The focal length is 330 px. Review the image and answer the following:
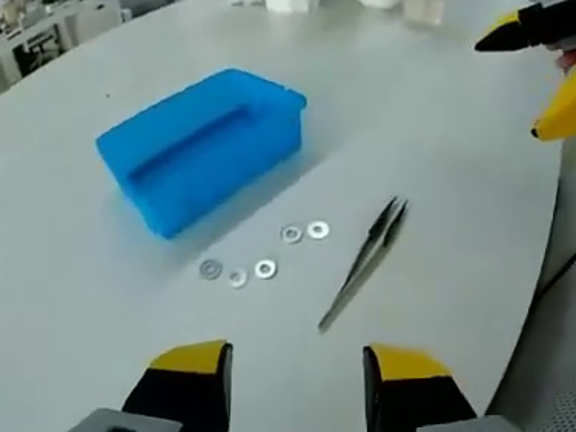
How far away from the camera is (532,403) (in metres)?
0.138

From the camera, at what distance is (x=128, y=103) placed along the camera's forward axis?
41.8 cm

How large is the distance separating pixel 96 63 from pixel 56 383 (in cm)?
66.4

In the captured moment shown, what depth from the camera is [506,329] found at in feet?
0.572

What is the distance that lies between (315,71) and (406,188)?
0.803 feet

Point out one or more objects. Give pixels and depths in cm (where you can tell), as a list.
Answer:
- metal tweezers [363, 263]: 22.3 cm
- blue container [201, 146]

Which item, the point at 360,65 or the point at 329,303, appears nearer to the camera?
the point at 329,303

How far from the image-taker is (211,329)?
0.202 metres

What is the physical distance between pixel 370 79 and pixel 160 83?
0.315 metres

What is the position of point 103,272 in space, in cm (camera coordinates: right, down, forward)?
(-15.1, 5.0, 23.5)

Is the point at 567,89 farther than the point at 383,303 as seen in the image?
No

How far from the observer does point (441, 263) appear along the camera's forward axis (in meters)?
0.215

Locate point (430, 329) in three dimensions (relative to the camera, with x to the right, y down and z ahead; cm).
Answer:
(9.0, 7.5, 18.6)

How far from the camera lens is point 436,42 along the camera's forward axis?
0.484 metres

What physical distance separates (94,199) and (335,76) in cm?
33.5

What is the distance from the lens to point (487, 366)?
0.531 feet

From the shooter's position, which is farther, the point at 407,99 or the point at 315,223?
the point at 407,99

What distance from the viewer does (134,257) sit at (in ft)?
0.797
